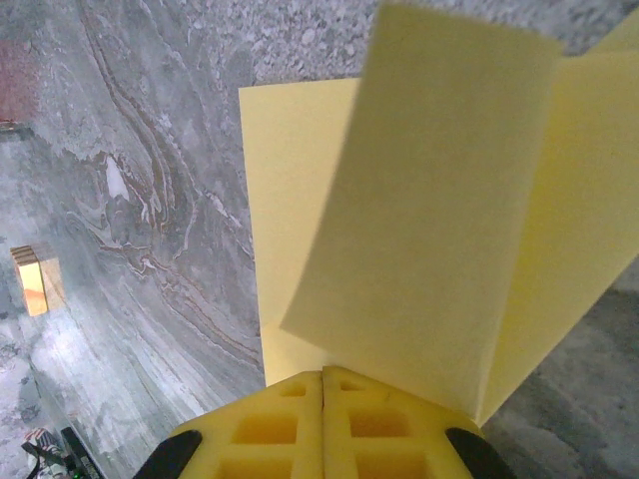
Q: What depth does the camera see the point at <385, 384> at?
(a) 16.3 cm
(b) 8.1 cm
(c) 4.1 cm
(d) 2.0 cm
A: (b) 8.1 cm
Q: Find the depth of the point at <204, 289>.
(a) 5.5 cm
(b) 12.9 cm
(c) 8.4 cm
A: (b) 12.9 cm
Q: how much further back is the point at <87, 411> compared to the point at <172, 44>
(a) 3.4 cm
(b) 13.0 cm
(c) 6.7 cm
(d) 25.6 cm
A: (d) 25.6 cm
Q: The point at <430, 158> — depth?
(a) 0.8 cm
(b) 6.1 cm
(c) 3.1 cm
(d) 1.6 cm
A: (b) 6.1 cm
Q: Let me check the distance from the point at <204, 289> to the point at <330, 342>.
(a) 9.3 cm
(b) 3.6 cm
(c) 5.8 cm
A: (c) 5.8 cm
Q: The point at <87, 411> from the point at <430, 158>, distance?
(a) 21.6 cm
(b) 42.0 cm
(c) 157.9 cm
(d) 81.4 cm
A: (b) 42.0 cm
